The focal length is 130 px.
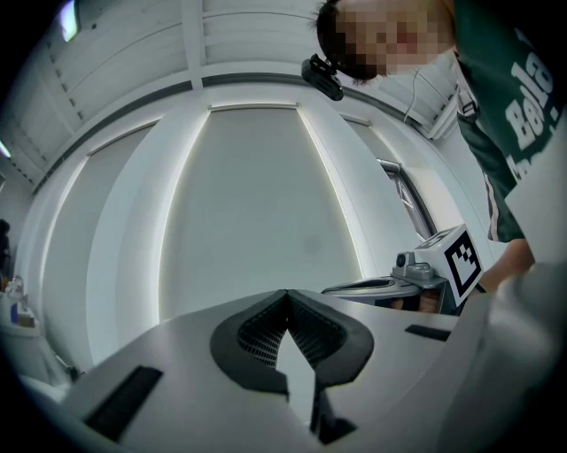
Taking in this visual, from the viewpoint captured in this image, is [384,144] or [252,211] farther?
[384,144]

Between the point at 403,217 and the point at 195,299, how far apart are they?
73.7cm

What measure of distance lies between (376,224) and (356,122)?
1.32 m

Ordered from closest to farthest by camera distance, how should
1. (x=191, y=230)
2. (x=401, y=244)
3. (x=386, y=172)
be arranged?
(x=401, y=244) → (x=191, y=230) → (x=386, y=172)

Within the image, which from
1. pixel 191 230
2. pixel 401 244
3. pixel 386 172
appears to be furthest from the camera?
pixel 386 172

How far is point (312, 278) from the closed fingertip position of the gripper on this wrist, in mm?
351

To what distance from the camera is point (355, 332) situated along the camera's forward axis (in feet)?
0.15

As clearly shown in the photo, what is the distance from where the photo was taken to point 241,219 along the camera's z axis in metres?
0.49

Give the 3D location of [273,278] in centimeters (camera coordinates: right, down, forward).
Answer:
(-3.6, 16.8, 41.7)

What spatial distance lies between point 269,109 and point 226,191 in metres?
0.90

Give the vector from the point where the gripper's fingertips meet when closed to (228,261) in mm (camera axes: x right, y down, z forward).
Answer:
(-197, 64, 313)

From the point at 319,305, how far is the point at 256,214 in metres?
0.45

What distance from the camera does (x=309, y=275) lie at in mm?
430

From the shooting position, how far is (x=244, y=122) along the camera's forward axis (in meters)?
0.77

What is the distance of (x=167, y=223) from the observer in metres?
0.45

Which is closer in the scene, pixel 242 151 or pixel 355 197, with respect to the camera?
pixel 355 197

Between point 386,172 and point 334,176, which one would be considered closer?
point 334,176

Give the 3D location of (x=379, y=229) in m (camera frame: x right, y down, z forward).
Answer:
(0.315, 0.009, 0.389)

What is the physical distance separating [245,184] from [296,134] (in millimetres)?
507

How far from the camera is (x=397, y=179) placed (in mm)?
916

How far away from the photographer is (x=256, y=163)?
610 millimetres

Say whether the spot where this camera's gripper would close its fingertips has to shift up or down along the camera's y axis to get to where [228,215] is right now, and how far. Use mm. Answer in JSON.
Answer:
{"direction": "up", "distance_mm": 97}

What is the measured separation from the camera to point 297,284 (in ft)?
1.36

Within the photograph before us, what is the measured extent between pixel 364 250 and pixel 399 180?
0.95 m

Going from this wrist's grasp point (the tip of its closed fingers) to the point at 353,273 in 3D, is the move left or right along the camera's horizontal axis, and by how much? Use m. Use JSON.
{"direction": "right", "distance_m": 0.248}

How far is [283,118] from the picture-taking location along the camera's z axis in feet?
2.73

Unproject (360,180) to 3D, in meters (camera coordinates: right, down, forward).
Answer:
(0.287, -0.174, 0.454)
